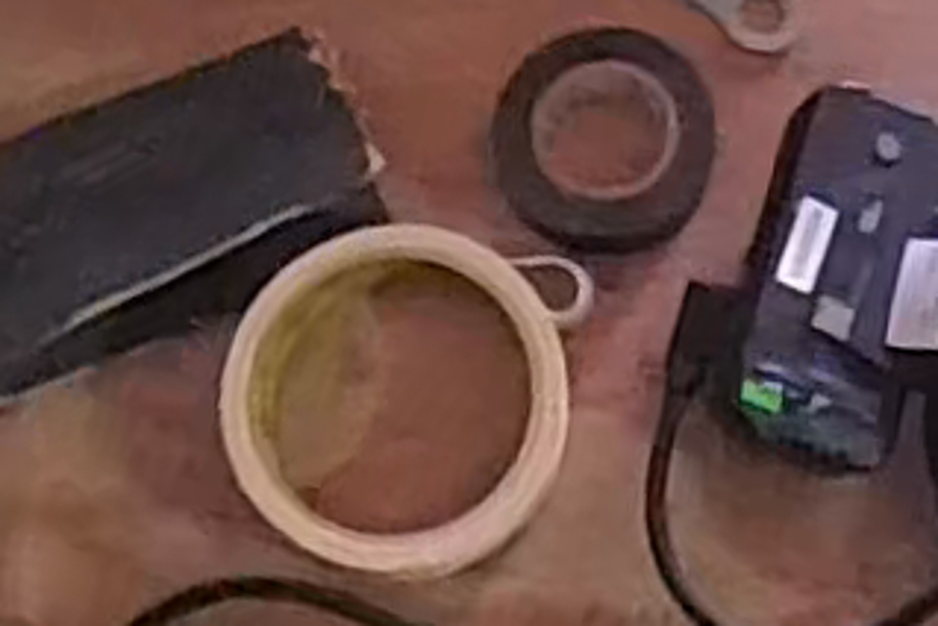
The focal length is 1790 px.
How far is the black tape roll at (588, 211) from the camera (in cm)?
52.8
